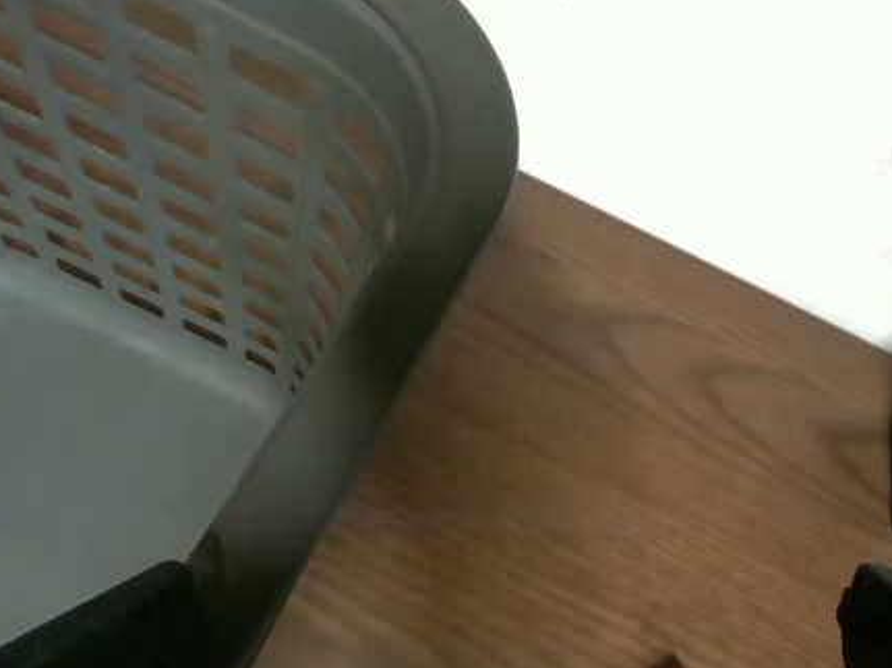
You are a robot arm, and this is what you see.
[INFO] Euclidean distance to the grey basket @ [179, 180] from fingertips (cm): 23
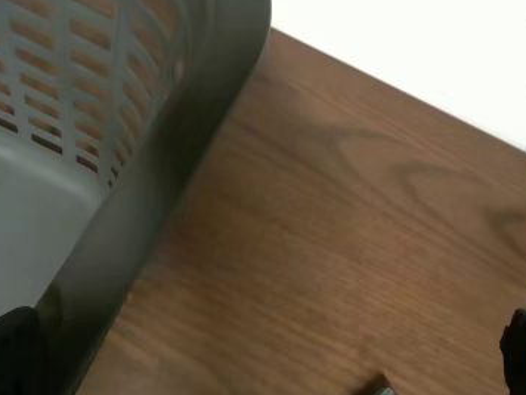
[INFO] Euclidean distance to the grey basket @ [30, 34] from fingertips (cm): 24
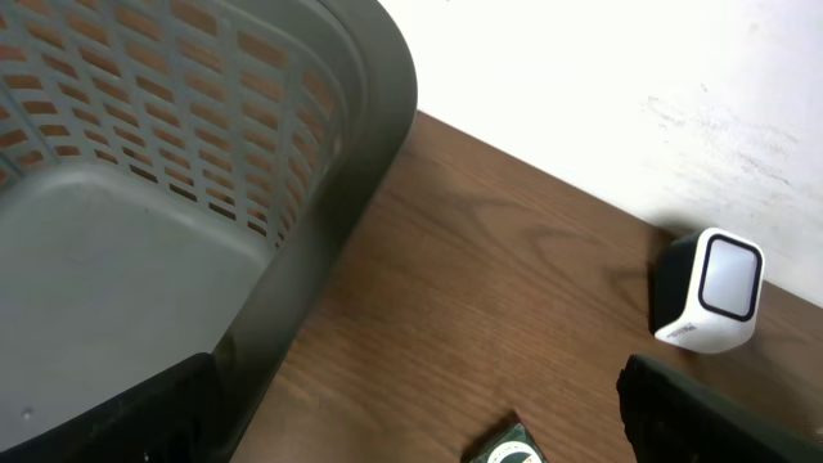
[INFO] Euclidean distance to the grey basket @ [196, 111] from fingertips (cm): 24
